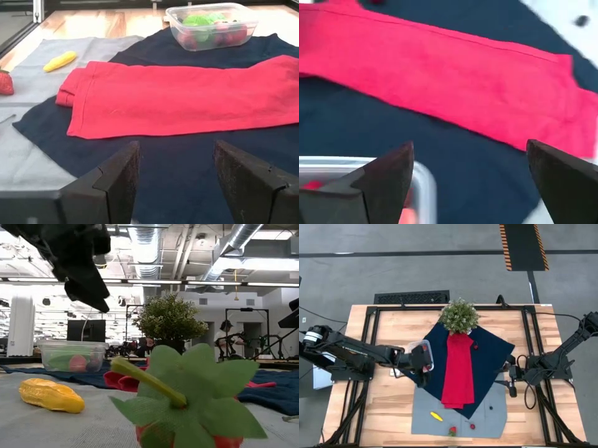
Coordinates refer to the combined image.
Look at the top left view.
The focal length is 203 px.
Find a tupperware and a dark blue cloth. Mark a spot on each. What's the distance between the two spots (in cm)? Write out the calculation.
Tupperware: pixel (212, 25), depth ≈ 35.5 cm
Dark blue cloth: pixel (183, 171), depth ≈ 19.0 cm
Gap across the image ≈ 22.2 cm
Depth gap = 35.5 - 19.0 = 16.5 cm
Distance = √(gap across the image² + depth gap²) = √(22.2² + 16.5²) = 27.7 cm
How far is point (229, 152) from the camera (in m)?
0.089
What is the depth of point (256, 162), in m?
0.077
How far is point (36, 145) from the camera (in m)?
0.220
